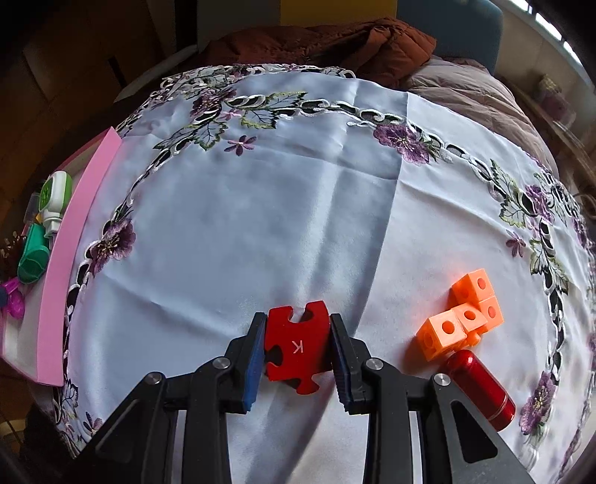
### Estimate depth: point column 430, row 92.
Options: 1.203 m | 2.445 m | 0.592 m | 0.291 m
0.291 m

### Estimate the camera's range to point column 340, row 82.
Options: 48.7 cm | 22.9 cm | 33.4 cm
22.9 cm

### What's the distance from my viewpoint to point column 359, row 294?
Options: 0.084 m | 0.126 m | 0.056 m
0.126 m

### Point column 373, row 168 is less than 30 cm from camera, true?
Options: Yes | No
Yes

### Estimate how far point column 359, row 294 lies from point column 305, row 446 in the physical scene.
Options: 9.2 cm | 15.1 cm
9.2 cm

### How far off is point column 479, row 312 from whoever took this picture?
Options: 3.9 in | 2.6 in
3.9 in

